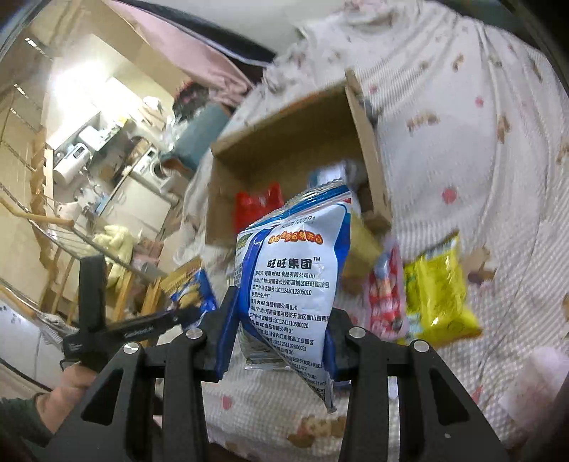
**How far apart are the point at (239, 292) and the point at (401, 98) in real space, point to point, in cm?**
Around 50.7cm

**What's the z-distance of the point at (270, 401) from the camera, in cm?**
Around 22.3cm

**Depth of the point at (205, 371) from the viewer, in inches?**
Around 2.4in

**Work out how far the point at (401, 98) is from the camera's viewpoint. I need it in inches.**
Around 13.9in

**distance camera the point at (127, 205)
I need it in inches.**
Around 90.6in

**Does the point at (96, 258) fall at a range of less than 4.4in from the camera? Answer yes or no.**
No

